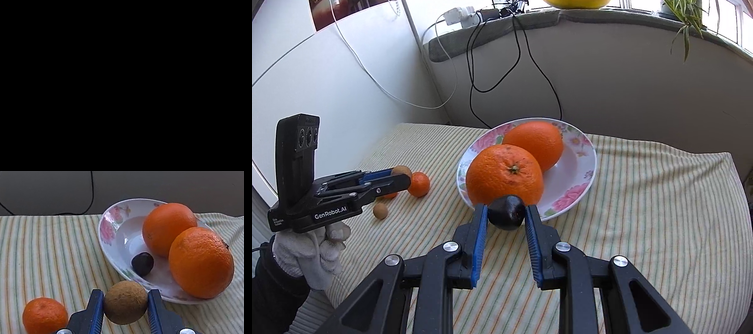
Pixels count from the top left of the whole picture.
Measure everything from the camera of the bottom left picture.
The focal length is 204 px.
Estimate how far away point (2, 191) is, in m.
0.404
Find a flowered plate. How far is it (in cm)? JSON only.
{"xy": [112, 225], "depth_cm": 25.4}
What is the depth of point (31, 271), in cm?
20.3
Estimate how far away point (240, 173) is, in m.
0.607
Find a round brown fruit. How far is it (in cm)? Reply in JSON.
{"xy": [126, 302], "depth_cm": 10.8}
